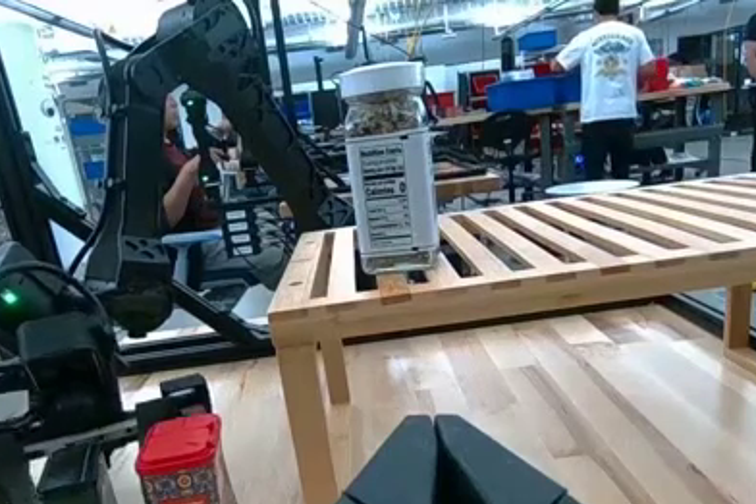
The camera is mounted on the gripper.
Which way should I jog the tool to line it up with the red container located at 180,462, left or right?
left

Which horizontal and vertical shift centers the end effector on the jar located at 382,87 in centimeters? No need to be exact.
left 1 and up 7

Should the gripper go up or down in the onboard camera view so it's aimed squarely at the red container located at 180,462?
down

